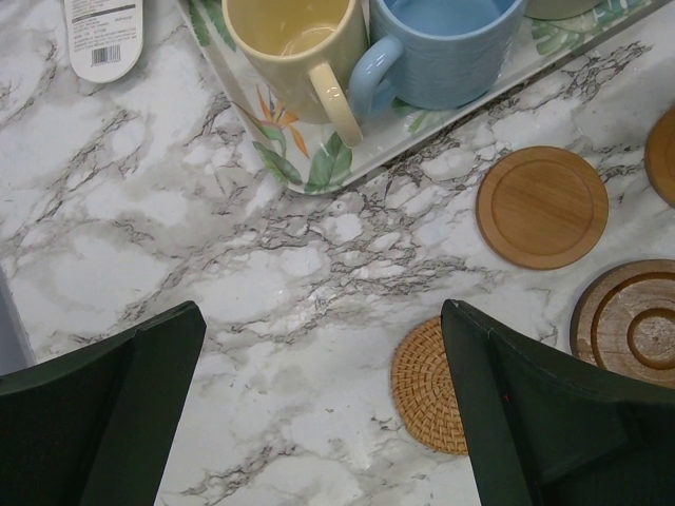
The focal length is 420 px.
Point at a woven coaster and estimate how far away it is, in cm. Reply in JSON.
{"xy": [423, 389], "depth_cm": 29.7}
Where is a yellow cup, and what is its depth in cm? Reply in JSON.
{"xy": [322, 50], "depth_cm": 23.3}
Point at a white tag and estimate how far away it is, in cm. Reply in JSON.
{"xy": [103, 26], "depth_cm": 34.6}
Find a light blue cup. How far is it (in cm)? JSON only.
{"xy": [437, 55], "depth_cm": 24.3}
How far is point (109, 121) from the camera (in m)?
0.359
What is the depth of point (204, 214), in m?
0.339
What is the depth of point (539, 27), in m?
0.304
